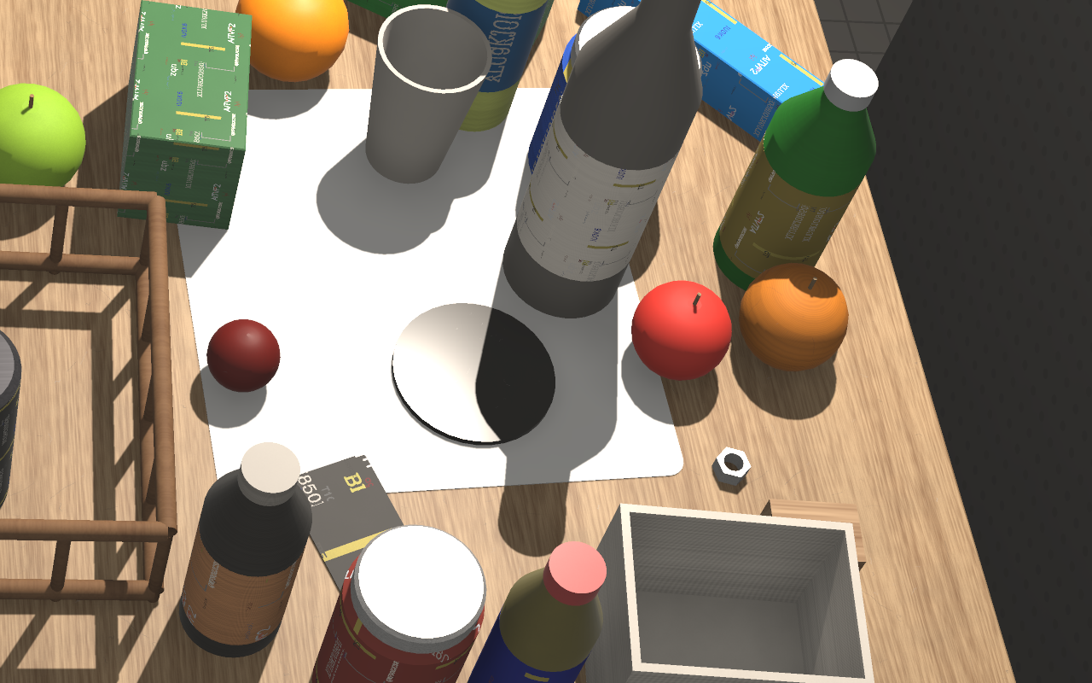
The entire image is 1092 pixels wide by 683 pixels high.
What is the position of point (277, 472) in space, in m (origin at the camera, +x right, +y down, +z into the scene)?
(-0.135, 0.066, 1.203)

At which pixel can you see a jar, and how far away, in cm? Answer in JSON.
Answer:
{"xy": [404, 611], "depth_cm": 120.8}

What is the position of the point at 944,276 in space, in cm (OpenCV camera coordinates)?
(33.6, -5.5, 201.4)

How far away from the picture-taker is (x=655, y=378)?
1.49 meters

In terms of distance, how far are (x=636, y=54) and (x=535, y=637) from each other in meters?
0.33

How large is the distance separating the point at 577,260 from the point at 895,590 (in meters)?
0.28

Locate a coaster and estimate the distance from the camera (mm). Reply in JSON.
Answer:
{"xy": [473, 374], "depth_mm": 1450}

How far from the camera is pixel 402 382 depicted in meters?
1.43

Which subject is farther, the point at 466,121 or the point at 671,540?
the point at 466,121

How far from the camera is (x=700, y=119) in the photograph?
162.2 centimetres

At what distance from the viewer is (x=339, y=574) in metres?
1.35

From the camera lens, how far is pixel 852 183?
1.46 meters

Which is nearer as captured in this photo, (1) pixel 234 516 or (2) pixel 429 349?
(1) pixel 234 516

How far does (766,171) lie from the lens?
1472mm

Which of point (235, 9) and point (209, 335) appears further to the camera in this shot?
point (235, 9)

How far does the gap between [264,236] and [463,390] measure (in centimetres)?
16.0

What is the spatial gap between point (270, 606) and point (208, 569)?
45mm

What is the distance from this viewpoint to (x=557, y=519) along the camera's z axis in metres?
1.41

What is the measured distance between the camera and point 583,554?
121.0 centimetres
